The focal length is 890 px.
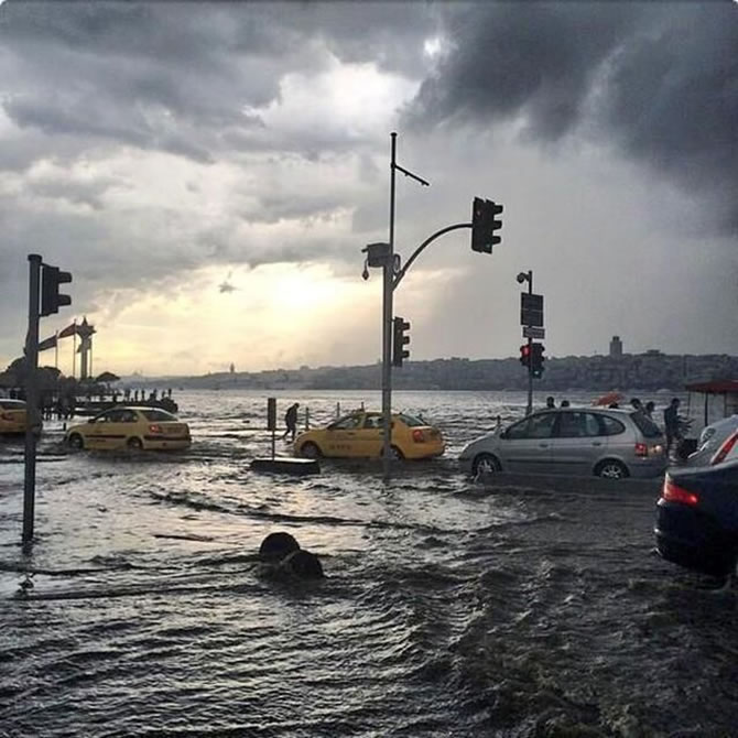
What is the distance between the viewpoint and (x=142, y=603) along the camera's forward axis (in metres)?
7.86

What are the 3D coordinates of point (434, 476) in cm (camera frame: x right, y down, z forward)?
(144, 236, 1966)

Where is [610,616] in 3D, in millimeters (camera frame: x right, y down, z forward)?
(2016, 2062, 7449)

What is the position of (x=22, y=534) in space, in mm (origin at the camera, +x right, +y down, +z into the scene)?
(-4272, 2044, 11016)

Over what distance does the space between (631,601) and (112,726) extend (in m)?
4.80

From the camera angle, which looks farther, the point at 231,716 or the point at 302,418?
the point at 302,418

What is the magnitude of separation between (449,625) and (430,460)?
16039 mm

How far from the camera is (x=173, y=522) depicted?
41.8 ft

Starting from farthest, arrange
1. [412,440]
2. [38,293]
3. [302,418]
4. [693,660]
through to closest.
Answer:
[302,418] → [412,440] → [38,293] → [693,660]

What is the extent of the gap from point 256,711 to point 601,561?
18.9ft

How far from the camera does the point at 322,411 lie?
78.7 metres

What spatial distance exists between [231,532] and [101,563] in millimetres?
2481

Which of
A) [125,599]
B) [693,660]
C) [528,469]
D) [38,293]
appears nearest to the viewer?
[693,660]

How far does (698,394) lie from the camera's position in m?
29.3

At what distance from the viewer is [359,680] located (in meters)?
5.77

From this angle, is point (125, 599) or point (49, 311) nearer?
point (125, 599)

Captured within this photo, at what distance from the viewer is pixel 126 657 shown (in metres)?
6.27

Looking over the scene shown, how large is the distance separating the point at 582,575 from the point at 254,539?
167 inches

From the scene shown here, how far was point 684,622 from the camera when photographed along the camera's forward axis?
7.21 m

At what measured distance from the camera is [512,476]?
17.1 meters

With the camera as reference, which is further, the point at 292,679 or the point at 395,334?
the point at 395,334

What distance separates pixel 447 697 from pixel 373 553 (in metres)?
4.94

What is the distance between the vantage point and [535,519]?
1318 centimetres
